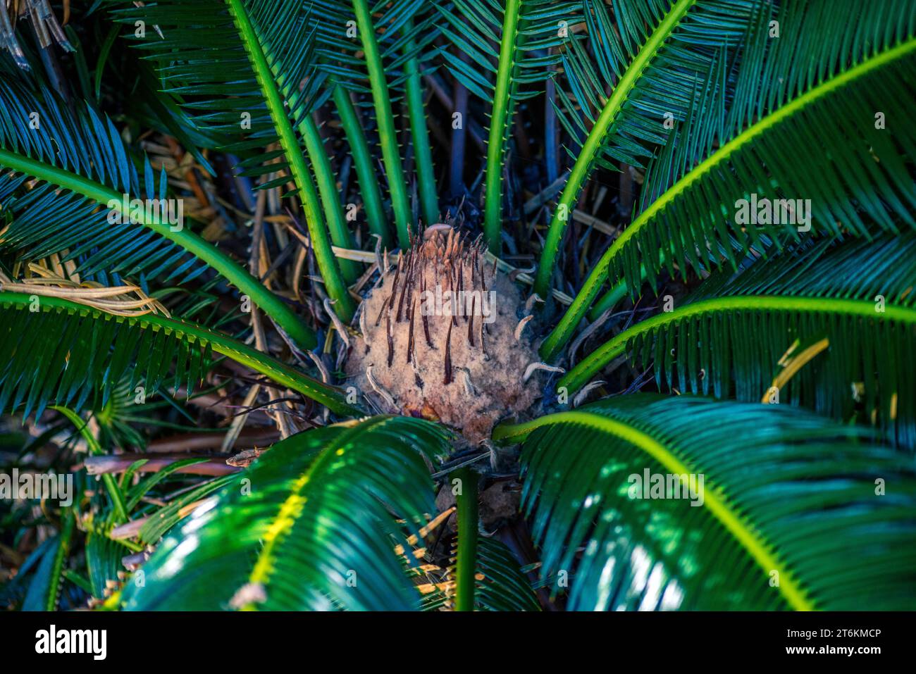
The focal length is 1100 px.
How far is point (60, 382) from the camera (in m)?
1.196
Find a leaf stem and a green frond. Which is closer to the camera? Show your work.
Leaf stem: pixel (421, 136), depth ≈ 135.6 cm
Green frond: pixel (304, 527), depth ≈ 95.2 cm
Comparison: 95.2 < 135.6
Closer to the camera: green frond
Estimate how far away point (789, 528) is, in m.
0.923
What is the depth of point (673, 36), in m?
1.225
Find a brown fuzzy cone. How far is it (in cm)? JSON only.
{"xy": [445, 339], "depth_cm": 124.7}
